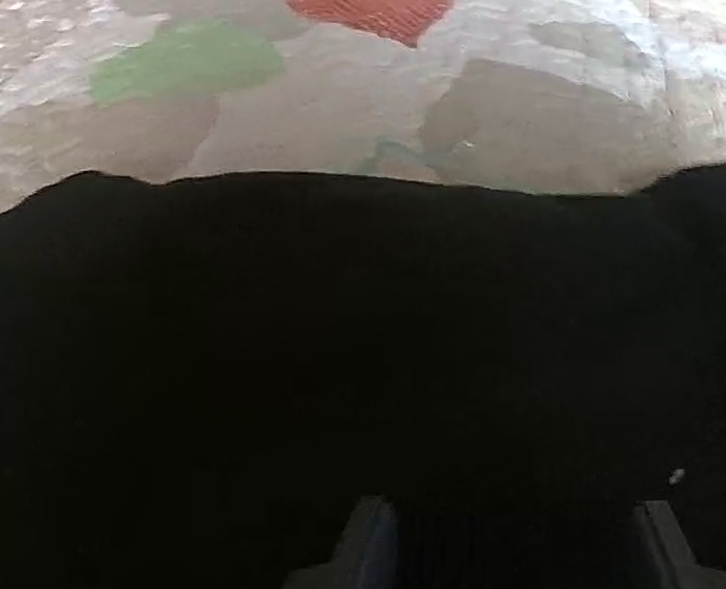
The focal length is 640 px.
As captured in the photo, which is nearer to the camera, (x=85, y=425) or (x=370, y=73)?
(x=85, y=425)

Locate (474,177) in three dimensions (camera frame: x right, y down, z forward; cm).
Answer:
(4.1, -4.5, 24.0)

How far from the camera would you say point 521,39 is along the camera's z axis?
32.1 cm

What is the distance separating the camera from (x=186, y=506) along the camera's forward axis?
0.430 ft

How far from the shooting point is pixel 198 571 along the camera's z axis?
0.123 metres

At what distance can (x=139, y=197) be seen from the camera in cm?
17.0

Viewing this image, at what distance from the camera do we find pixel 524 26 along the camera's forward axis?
1.091 ft

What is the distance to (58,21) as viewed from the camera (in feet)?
1.118

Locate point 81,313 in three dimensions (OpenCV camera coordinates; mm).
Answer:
(-70, 3, 149)

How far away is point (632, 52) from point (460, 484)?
0.947 ft

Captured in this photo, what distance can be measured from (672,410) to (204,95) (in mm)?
231

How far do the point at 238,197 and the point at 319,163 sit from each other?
0.247ft

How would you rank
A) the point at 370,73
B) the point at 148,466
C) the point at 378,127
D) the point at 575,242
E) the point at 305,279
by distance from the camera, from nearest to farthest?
the point at 148,466 → the point at 305,279 → the point at 575,242 → the point at 378,127 → the point at 370,73

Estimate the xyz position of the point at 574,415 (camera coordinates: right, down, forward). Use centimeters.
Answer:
(5.1, 2.9, 14.9)

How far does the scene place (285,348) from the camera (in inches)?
5.94

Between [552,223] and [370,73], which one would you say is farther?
[370,73]

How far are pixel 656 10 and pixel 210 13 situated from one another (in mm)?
280

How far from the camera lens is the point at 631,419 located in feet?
0.489

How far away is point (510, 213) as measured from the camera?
18.6 centimetres

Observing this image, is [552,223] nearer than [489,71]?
Yes

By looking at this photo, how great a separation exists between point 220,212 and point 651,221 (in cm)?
13.5

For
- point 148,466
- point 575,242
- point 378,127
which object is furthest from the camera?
point 378,127

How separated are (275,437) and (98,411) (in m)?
0.043
